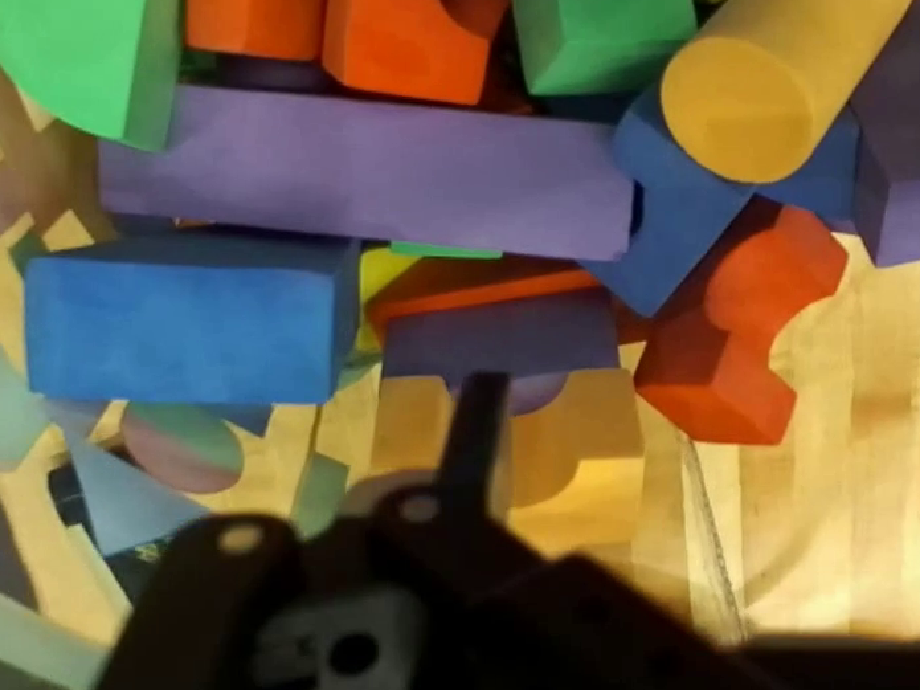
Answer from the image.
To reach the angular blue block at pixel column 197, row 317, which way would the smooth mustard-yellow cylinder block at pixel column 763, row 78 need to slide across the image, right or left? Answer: Left
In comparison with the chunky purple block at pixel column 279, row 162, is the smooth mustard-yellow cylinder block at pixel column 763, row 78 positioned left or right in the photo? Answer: Right
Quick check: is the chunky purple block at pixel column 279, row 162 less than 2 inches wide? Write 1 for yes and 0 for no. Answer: 1
